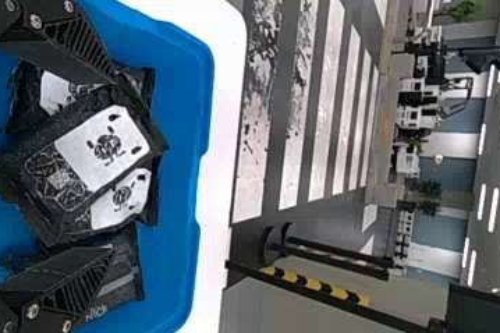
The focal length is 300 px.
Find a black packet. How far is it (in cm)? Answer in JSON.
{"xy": [28, 170], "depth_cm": 22.4}
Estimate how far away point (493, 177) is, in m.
8.279
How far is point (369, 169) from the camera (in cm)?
611.4
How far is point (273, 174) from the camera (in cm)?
245.2
